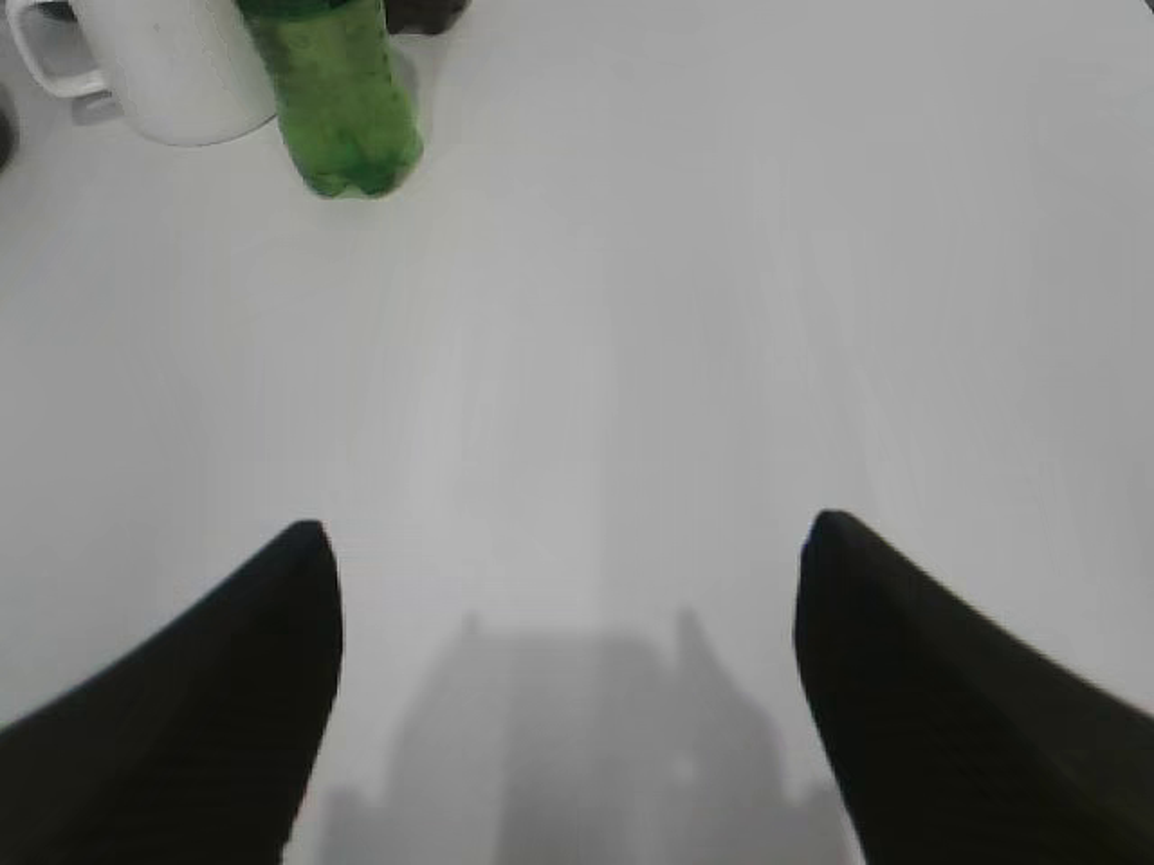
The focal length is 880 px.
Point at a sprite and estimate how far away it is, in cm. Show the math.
Position in the image: (339, 100)
Edge pixels: (276, 108), (394, 73)
Apparent size = sqrt((394 - 276)**2 + (108 - 73)**2) = 123 px
True size ~ 5.0 cm
Depth = focal length * true size / apparent size = 880 * 5.0 / 123 = 35.8 cm
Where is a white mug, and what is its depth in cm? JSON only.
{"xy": [172, 69], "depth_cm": 39.7}
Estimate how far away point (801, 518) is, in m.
0.30
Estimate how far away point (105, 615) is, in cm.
29.3
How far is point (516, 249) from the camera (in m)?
0.38
